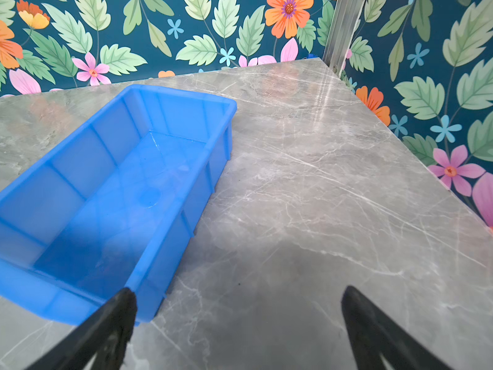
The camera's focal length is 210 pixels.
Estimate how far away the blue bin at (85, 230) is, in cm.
17.5
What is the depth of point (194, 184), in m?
0.153
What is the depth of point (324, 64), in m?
0.407
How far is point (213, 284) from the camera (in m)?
0.163
